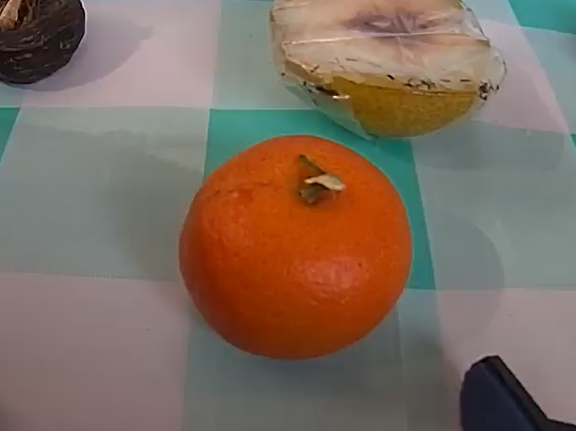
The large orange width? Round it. 0.04 m
